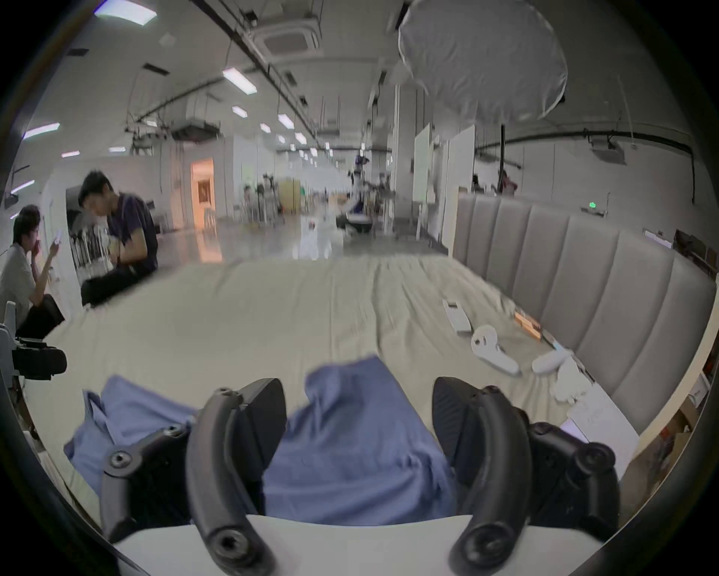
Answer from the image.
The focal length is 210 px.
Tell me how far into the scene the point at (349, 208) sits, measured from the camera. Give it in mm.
I'd estimate 3918 mm.

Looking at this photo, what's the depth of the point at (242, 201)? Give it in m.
Looks like 5.555 m.

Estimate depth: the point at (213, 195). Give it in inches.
It's roughly 215.4 in from the lens.

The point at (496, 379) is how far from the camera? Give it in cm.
That's 34.2 cm.

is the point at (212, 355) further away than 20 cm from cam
yep

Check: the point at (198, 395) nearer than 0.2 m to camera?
nope

